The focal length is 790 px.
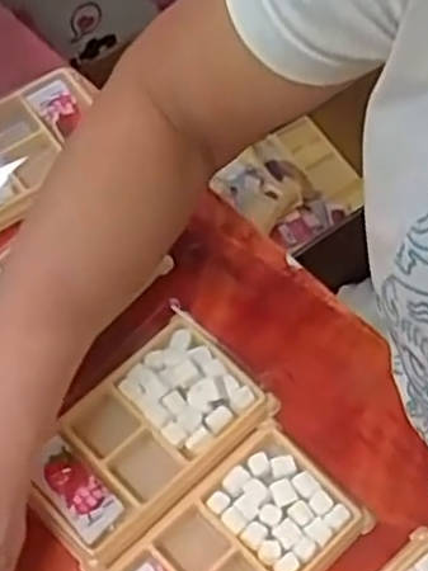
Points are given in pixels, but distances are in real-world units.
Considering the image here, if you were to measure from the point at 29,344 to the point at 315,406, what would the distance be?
0.166m

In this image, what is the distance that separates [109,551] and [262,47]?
0.250m

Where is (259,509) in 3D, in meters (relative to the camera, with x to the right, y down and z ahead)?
(0.024, 0.118, 0.407)

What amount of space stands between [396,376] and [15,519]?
0.729 ft

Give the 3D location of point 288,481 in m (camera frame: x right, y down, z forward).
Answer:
(0.040, 0.104, 0.415)

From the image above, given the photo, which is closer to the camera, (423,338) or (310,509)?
(423,338)

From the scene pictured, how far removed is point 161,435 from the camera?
1.384 ft

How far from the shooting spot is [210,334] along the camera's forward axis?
0.455m

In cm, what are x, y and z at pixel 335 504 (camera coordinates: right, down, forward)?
(6.4, 11.5, 40.8)

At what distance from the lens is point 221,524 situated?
1.323 ft

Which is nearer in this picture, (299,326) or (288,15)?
(288,15)

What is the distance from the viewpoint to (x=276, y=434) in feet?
1.401

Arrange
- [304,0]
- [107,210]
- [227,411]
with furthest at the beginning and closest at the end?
[227,411], [107,210], [304,0]

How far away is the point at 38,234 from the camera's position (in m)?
0.386

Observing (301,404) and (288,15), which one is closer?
(288,15)

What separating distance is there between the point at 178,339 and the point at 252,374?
46 mm

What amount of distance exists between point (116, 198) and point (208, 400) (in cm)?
12.2

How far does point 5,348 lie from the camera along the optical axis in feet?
1.189

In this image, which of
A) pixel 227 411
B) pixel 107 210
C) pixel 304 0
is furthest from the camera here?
pixel 227 411

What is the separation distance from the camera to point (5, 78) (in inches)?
21.97

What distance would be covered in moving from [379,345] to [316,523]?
0.114 metres

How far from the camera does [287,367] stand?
0.453 metres

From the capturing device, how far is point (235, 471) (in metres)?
0.414
